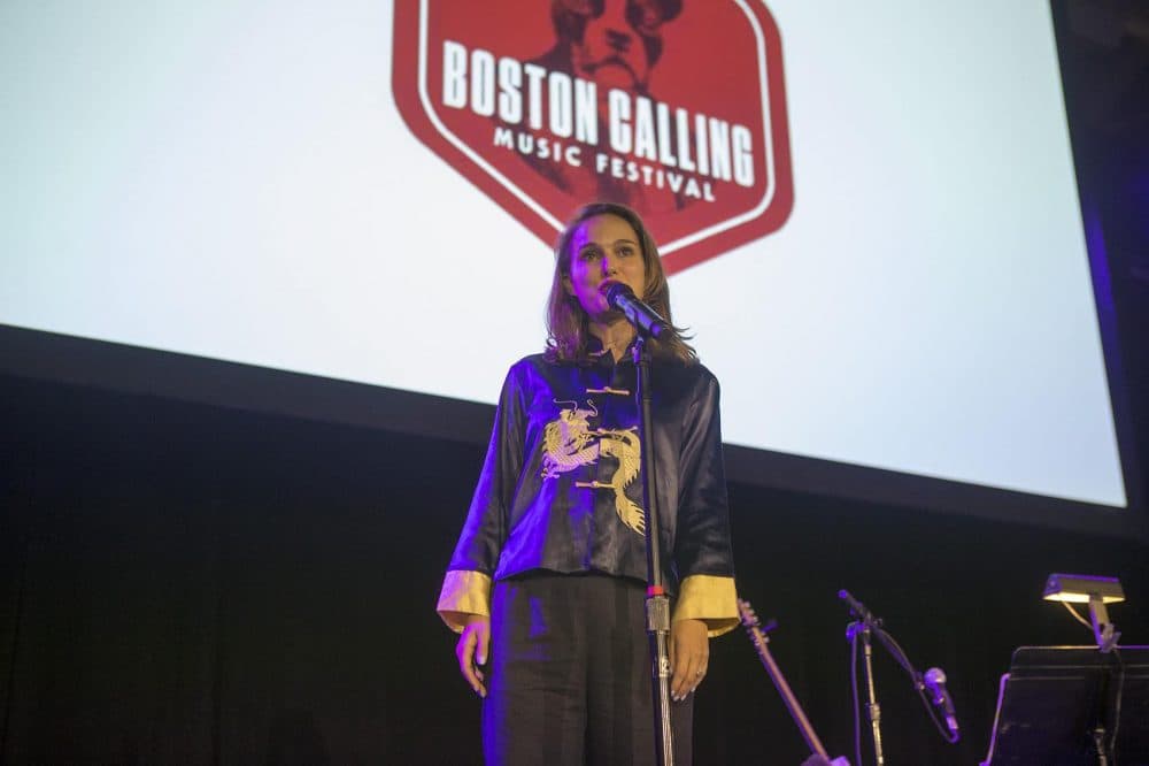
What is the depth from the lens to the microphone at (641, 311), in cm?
170.5
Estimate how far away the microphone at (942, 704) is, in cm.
318.9
